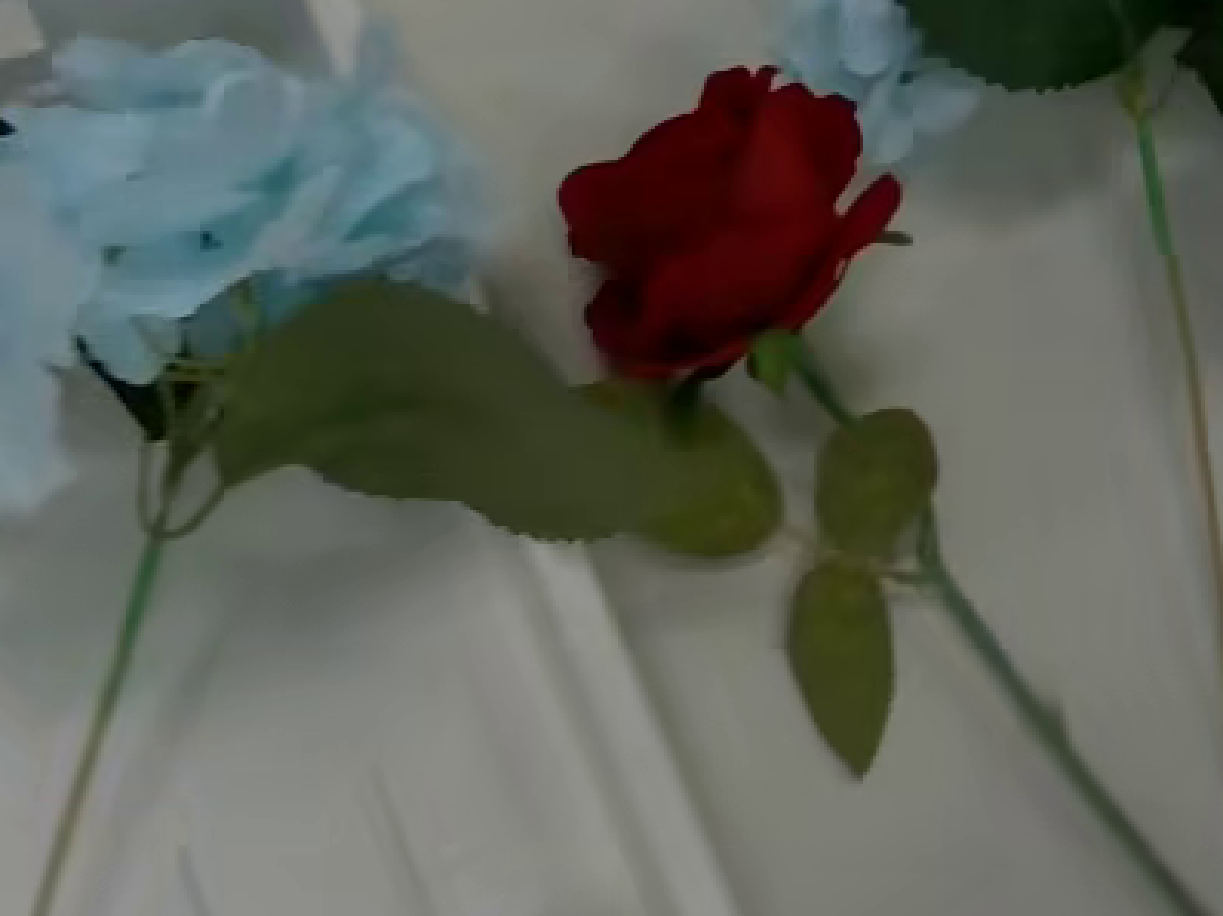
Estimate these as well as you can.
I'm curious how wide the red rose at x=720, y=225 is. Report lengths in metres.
around 0.060 metres
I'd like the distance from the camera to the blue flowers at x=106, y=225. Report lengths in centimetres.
around 22.1 centimetres
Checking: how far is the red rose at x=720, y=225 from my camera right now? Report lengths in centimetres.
around 29.3 centimetres
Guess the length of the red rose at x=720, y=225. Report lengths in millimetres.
around 89 millimetres
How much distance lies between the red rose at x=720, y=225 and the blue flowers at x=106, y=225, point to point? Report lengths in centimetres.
around 14.2 centimetres
